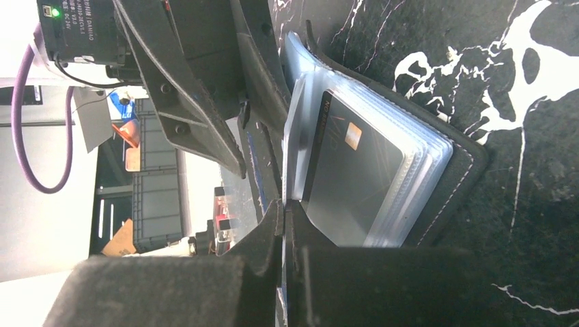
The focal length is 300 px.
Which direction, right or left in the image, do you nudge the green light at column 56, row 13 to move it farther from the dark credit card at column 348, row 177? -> left
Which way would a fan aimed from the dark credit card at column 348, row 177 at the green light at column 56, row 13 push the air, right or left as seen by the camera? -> left
